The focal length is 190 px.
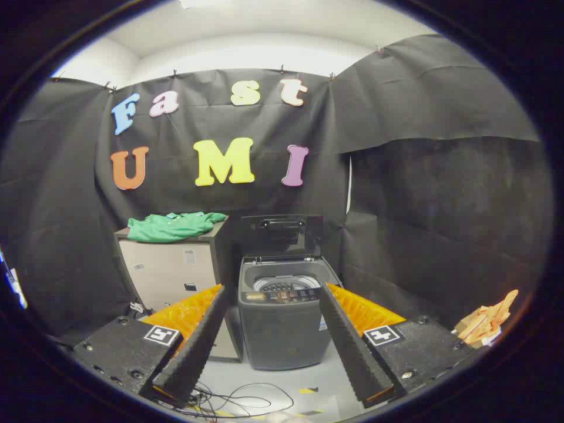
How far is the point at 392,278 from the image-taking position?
0.872 meters

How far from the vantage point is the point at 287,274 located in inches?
32.02

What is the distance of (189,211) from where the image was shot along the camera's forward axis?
3.560 ft

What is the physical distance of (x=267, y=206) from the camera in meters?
1.206

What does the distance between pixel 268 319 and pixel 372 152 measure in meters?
1.087

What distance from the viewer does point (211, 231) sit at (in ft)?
1.906

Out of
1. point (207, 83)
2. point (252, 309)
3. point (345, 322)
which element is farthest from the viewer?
point (207, 83)

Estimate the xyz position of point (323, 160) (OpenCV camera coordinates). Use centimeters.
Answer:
(27.3, -38.2, 118.3)

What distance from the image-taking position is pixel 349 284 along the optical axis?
1.114 meters

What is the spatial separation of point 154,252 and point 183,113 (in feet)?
3.239

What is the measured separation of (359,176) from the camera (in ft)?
3.542

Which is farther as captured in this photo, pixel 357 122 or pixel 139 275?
pixel 357 122

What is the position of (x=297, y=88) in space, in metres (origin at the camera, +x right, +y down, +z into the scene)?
(0.114, -0.969, 1.027)

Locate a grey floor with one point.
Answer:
(272, 377)

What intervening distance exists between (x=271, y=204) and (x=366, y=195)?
59.4 centimetres

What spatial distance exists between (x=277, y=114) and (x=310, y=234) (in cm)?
86.7

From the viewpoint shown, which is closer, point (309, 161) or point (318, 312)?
point (318, 312)

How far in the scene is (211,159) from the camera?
1.024 m
